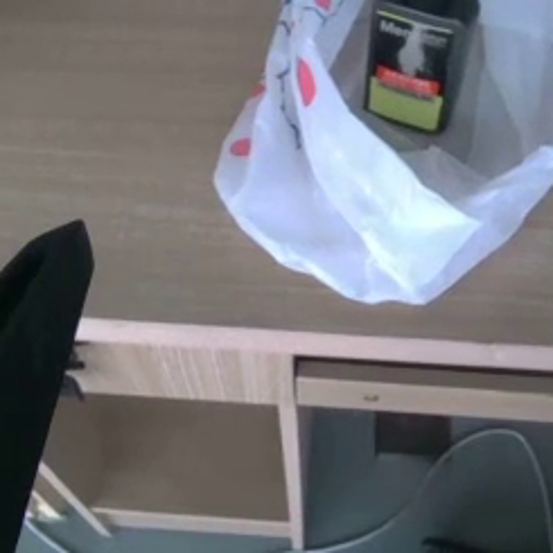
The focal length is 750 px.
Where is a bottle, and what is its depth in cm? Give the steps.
Position in the image: (425, 7)
Endpoints: (373, 23), (471, 38)
Apparent size = sqrt((471 - 373)^2 + (38 - 23)^2) = 99 px
Real size: about 6.1 cm
Depth = focal length * real size / apparent size = 750 * 6.1 / 99 = 46.2 cm
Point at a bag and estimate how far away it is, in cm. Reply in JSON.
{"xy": [380, 206], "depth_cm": 39.3}
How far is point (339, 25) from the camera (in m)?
0.439
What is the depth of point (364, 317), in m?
0.441
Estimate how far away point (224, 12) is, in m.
0.597
